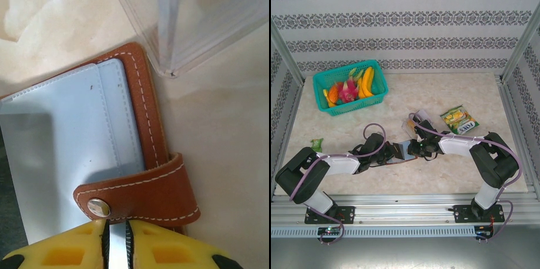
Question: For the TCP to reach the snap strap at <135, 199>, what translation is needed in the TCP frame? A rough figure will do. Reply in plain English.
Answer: The move that takes the tool tip to the snap strap at <135, 199>, in its own frame, is 1 centimetre right, 2 centimetres up and 0 centimetres back.

